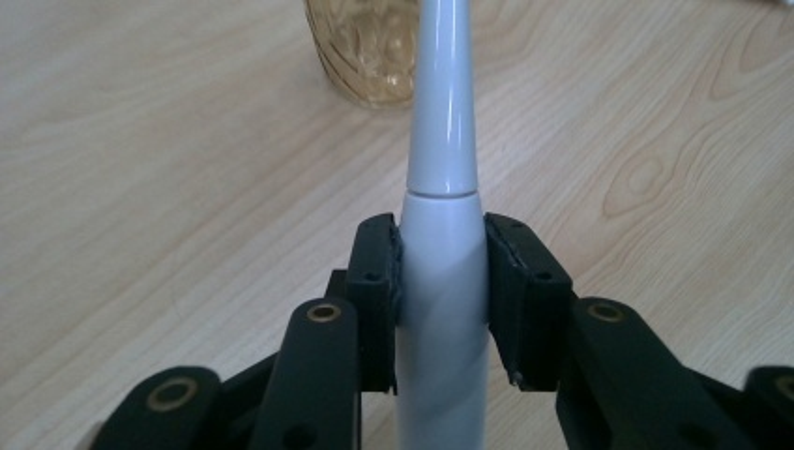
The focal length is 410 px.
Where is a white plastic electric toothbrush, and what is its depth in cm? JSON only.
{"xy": [442, 327], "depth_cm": 9.2}
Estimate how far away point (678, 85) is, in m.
0.22
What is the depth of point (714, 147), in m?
0.21
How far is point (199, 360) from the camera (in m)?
0.18
